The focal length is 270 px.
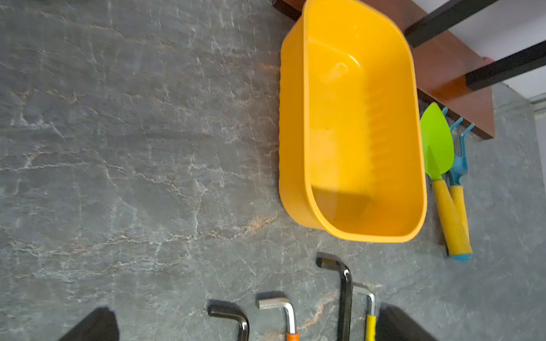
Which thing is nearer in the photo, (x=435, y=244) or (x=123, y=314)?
(x=123, y=314)

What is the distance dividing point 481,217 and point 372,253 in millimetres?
270

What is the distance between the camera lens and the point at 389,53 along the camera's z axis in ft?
1.16

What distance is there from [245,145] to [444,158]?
0.33 metres

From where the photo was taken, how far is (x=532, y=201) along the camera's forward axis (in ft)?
2.02

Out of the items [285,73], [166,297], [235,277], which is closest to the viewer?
[166,297]

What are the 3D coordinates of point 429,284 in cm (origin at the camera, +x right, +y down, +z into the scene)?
(20.7, 14.4, 39.9)

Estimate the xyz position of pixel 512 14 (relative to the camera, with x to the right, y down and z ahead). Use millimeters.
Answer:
(392, -243, 501)

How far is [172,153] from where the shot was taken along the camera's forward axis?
0.24 m

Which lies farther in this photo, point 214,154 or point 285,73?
point 285,73

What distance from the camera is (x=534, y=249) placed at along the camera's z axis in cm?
58.3

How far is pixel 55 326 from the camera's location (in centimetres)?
18.1

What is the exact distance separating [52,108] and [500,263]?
0.66 metres

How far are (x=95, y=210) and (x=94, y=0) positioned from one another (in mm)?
176

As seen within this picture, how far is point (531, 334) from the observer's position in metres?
0.52

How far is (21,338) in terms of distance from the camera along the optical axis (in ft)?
0.56

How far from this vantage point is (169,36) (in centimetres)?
25.9

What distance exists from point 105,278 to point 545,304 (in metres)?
0.74

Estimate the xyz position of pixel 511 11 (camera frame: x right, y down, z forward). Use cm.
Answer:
(38.3, -24.4, 49.3)

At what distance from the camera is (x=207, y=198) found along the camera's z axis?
0.834 ft

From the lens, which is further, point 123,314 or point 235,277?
point 235,277

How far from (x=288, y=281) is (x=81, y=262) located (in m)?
0.19

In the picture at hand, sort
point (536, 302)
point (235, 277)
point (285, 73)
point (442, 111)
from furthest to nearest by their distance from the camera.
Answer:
point (536, 302), point (442, 111), point (285, 73), point (235, 277)
